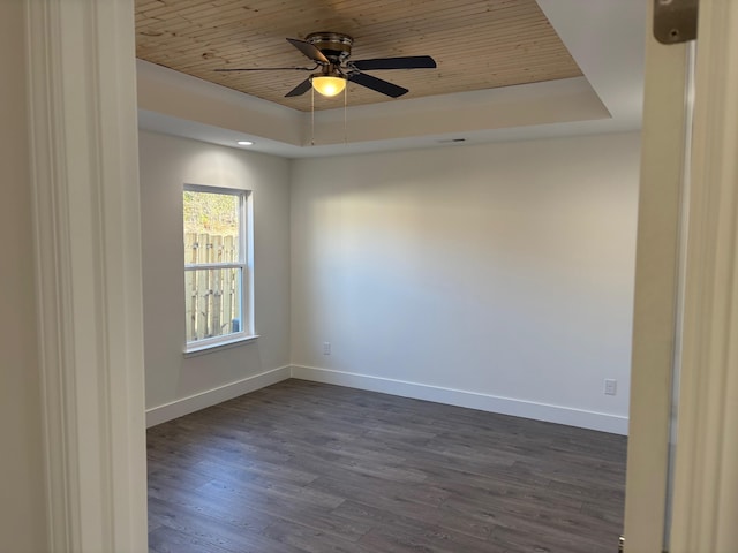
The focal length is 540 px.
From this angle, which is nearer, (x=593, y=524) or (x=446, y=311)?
(x=593, y=524)

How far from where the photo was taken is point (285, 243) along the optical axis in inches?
230

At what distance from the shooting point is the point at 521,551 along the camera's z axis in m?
2.73

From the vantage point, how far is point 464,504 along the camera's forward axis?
3201 mm

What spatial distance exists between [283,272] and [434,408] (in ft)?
7.08

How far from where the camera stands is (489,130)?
4219 millimetres

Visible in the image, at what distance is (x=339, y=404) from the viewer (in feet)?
16.5

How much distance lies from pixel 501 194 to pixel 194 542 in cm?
351

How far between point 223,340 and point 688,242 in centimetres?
495

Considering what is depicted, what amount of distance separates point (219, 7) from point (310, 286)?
3.48 metres

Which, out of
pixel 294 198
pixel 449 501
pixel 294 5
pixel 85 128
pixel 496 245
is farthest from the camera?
pixel 294 198

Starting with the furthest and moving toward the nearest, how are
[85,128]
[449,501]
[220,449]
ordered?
[220,449] → [449,501] → [85,128]

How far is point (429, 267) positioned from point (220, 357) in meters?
2.14

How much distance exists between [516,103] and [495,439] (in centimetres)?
259

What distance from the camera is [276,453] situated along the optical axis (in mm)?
3930

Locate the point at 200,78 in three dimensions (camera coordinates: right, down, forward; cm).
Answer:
(-124, -145, 396)

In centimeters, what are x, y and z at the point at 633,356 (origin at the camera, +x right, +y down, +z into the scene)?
(32, 10, 65)

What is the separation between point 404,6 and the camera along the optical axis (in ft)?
8.75

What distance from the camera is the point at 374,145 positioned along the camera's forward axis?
193 inches

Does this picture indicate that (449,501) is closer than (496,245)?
Yes

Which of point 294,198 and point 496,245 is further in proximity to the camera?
point 294,198

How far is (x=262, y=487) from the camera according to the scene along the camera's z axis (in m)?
3.39

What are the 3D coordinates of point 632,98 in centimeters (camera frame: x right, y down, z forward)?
(158, -107, 325)
